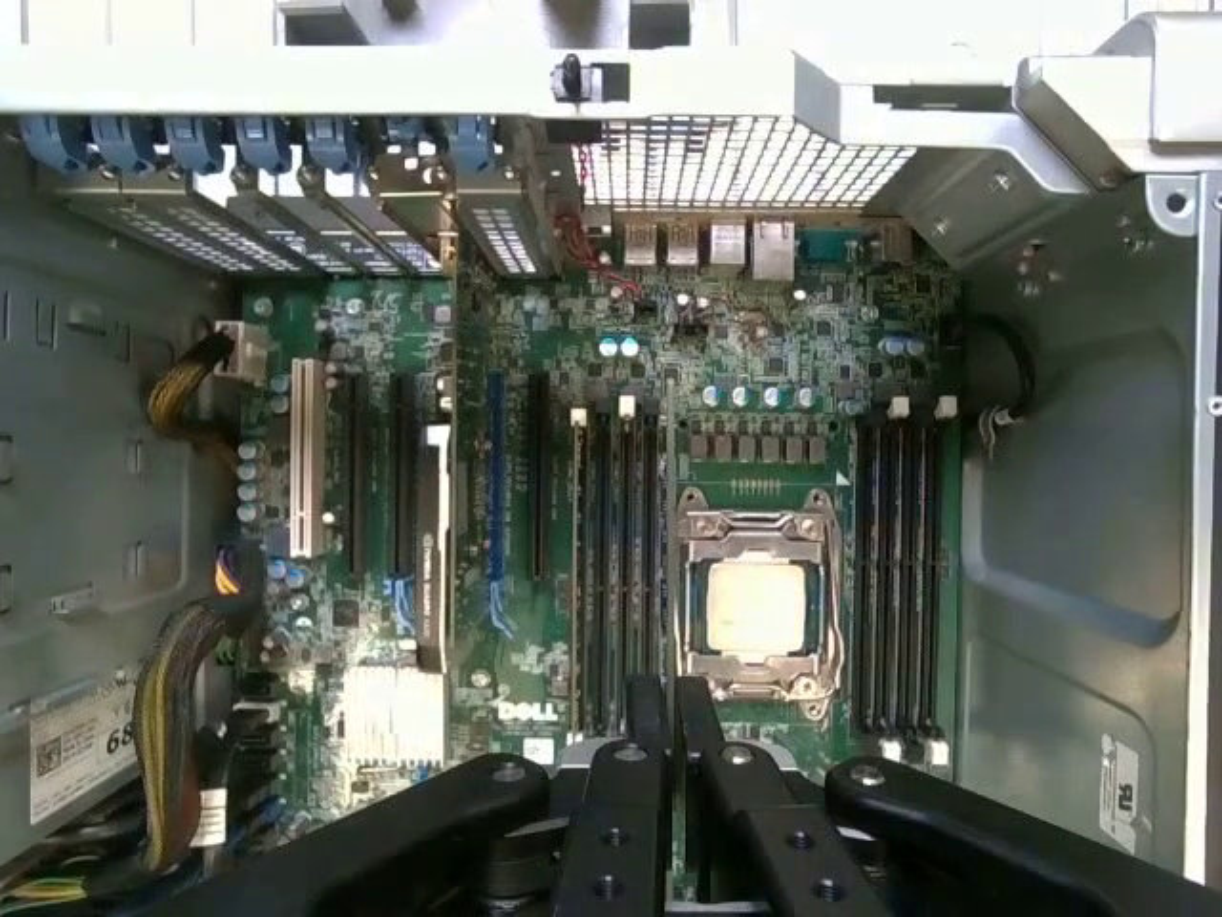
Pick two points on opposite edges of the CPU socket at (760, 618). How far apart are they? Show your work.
Actual span: about 8.2 cm
Edges: (760, 512), (760, 698)
Span in pixels = 698 - 512 = 186 px
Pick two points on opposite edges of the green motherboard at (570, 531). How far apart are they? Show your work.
Actual span: about 30.7 cm
Edges: (266, 552), (958, 506)
Span in pixels = sqrt((958 - 266)^2 + (552 - 506)^2) = 694 px
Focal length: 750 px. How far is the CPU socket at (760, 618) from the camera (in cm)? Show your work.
Depth = focal length * actual span / span in pixels = 750 * 8.2 / 186 = 33.1 cm
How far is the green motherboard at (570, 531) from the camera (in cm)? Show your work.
Depth = focal length * actual span / span in pixels = 750 * 30.7 / 694 = 33.2 cm
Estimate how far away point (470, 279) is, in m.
0.283
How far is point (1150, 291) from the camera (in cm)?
20.6
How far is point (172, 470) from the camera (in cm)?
30.0
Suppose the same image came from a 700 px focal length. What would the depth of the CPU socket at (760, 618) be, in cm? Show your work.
Depth = focal length * actual span / span in pixels = 700 * 8.2 / 186 = 30.9 cm
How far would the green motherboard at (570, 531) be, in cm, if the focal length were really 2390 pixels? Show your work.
Depth = focal length * actual span / span in pixels = 2390 * 30.7 / 694 = 105.7 cm
